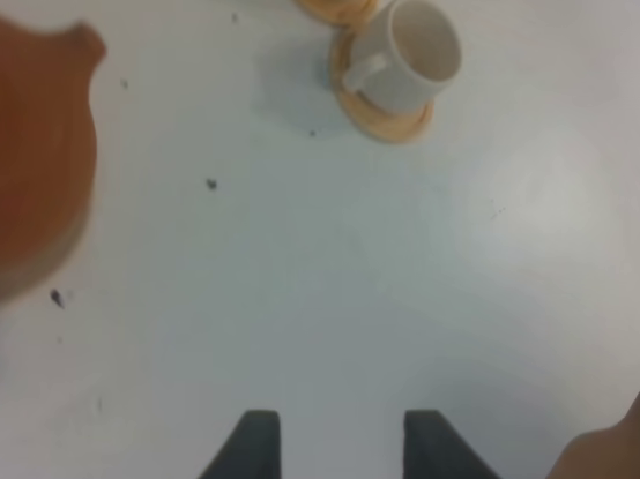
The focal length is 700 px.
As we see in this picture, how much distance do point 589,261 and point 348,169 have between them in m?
0.197

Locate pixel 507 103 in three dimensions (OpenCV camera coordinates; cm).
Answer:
(12.2, -8.9, 45.9)

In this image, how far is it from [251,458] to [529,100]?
16.62 inches

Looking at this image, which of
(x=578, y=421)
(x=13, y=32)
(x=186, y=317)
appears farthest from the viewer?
(x=578, y=421)

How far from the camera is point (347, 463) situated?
0.325 meters

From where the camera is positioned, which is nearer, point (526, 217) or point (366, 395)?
point (366, 395)

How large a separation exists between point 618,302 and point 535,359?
3.87 inches

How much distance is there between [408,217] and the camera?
1.263ft

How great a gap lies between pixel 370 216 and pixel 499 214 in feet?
0.331

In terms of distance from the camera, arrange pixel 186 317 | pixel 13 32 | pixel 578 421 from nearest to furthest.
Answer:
pixel 13 32 < pixel 186 317 < pixel 578 421

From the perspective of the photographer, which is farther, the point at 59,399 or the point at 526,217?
the point at 526,217

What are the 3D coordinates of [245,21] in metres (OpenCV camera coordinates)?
(-0.037, -0.110, 0.357)

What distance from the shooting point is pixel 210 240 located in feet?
1.034

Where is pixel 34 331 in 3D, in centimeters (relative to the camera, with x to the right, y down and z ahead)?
(-10.7, 3.5, 26.7)

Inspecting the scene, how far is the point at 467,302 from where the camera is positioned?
15.50 inches

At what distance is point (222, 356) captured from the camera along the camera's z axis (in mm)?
304

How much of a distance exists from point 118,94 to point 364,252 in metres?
0.141

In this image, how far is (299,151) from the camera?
0.355 metres

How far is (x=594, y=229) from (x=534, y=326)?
0.101 meters

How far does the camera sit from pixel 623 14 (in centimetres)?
57.5

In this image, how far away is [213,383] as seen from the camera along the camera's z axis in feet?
0.982

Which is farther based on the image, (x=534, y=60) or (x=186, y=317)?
(x=534, y=60)

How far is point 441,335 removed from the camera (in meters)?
0.377
